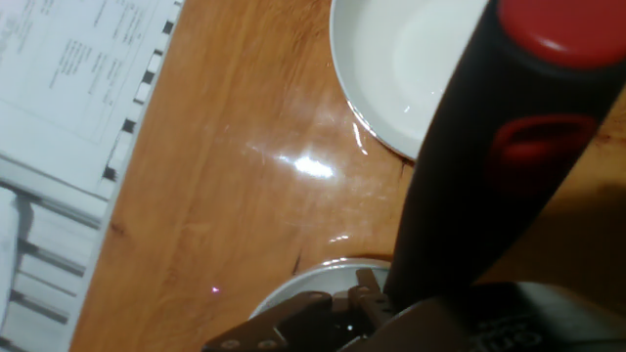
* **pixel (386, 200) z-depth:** 36.0 cm
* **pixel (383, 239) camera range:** 36.0 cm
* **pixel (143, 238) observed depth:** 38.3 cm
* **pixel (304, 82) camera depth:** 36.9 cm
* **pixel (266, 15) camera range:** 37.4 cm
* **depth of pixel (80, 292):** 39.0 cm
